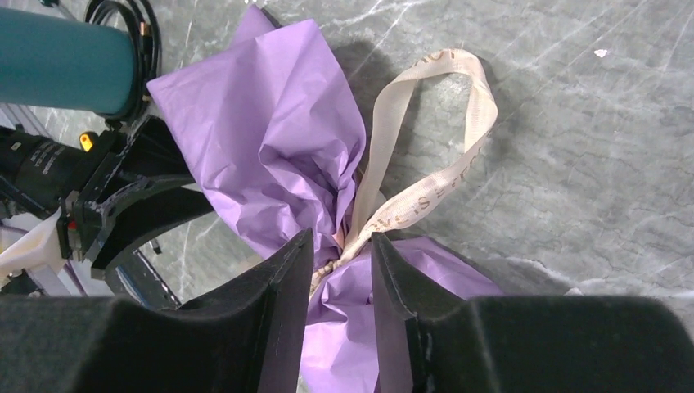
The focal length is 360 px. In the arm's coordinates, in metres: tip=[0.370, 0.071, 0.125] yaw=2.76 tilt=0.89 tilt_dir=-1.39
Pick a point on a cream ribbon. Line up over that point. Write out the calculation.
Cream ribbon: at (412, 204)
Going straight down, the gripper lands at: (411, 210)
Error right in the image ≈ 0.002 m
Error up in the image ≈ 0.004 m
Image right, in the arm's axes = (cos(yaw), sin(yaw)) = (cos(2.76), sin(2.76)) = (-0.928, 0.372)
Image up, in the arm's axes = (-sin(yaw), cos(yaw)) = (-0.372, -0.928)
Move = error right × image right + error up × image up = 0.002 × (-0.928, 0.372) + 0.004 × (-0.372, -0.928) = (-0.003, -0.003) m
Target = tip + move = (0.370, 0.071) + (-0.003, -0.003) = (0.367, 0.068) m
Distance to move = √((-0.003)² + (-0.003)²) = 0.004 m
Lined up already (within 0.02 m)? 0.004 < 0.02, so yes
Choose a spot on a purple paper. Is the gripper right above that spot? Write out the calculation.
Purple paper: at (259, 106)
Going straight down, the gripper lands at: (411, 210)
Error right in the image ≈ -0.112 m
Error up in the image ≈ 0.065 m
Image right, in the arm's axes = (cos(yaw), sin(yaw)) = (cos(2.76), sin(2.76)) = (-0.928, 0.372)
Image up, in the arm's axes = (-sin(yaw), cos(yaw)) = (-0.372, -0.928)
Move = error right × image right + error up × image up = -0.112 × (-0.928, 0.372) + 0.065 × (-0.372, -0.928) = (0.080, -0.102) m
Target = tip + move = (0.370, 0.071) + (0.080, -0.102) = (0.450, -0.031) m
Distance to move = √(0.080² + (-0.102)²) = 0.130 m
Lined up (within 0.02 m)? 0.130 ≥ 0.02, so no
